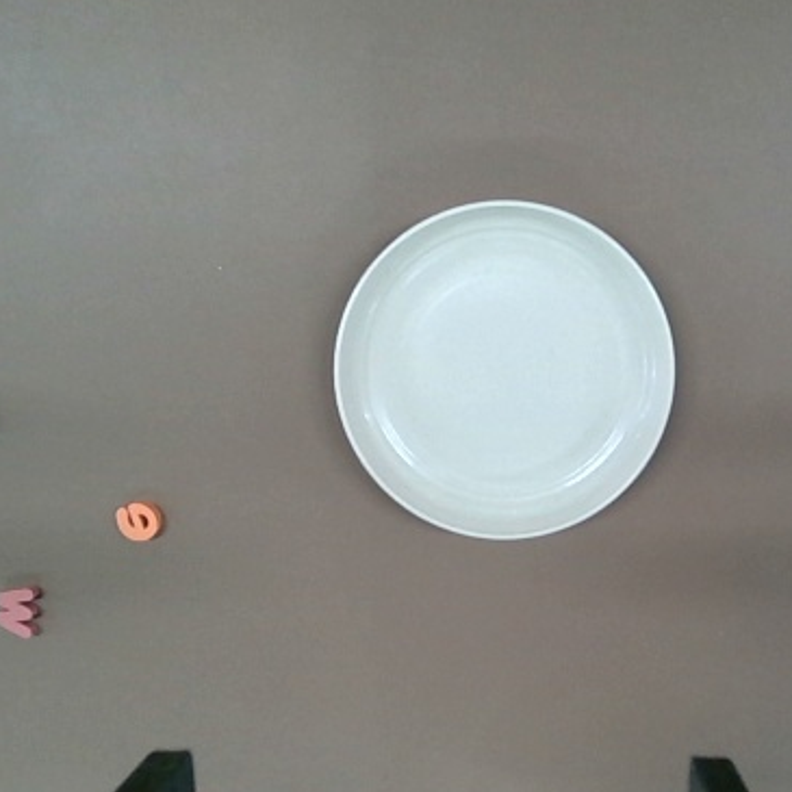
Find the depth of the beige plate seen at [504, 369].
Answer:
50.9 cm
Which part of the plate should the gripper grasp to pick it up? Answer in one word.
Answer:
Rim
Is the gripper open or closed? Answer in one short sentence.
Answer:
The gripper is open.
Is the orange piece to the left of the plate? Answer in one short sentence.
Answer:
Yes, the orange piece is to the left of the plate.
Ignore everything else; how wide is the beige plate seen at [504, 369]?
Answer:
19.8 cm
